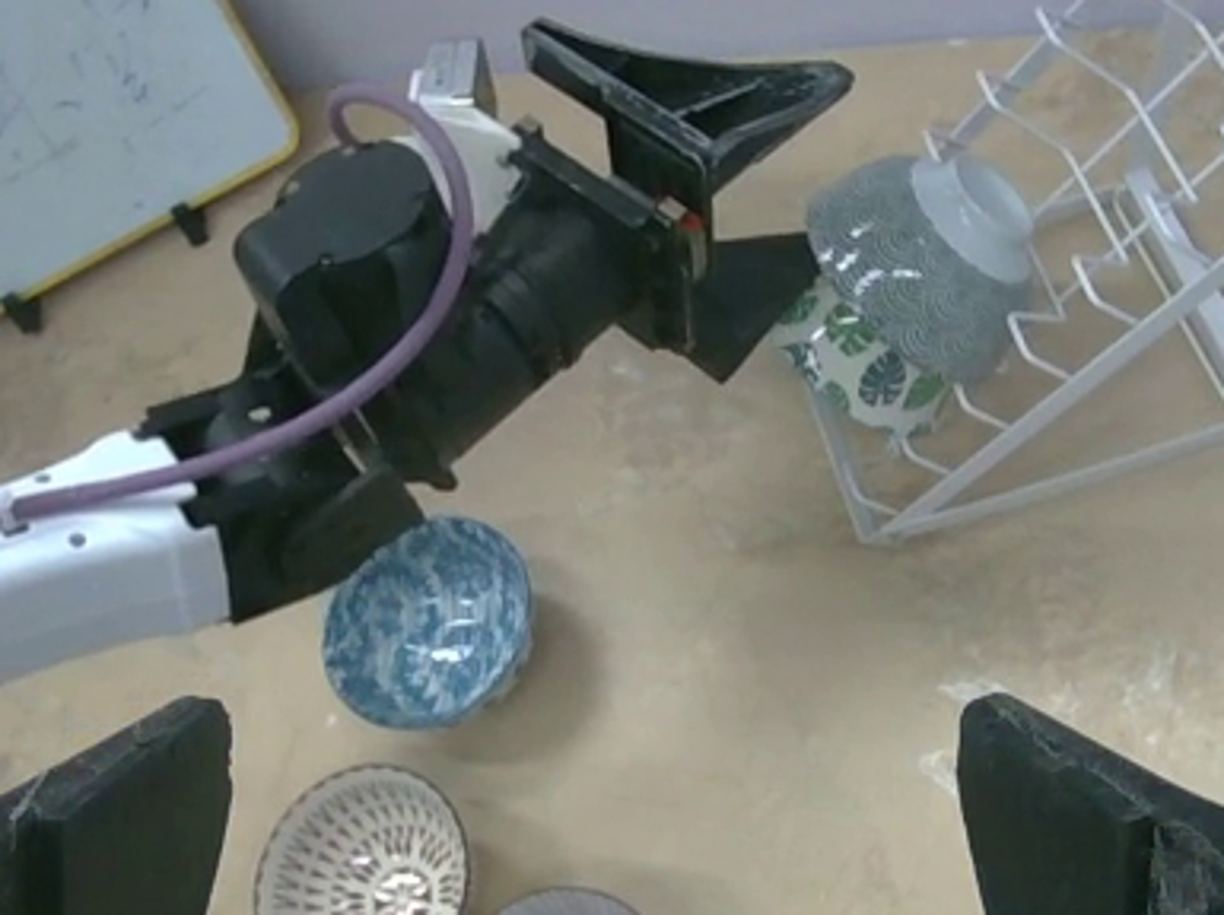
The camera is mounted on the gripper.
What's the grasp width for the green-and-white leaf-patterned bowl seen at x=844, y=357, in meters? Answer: 0.034
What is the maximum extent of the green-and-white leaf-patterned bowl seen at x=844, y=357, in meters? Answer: 0.084
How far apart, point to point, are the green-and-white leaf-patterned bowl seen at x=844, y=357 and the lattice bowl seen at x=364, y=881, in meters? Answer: 0.338
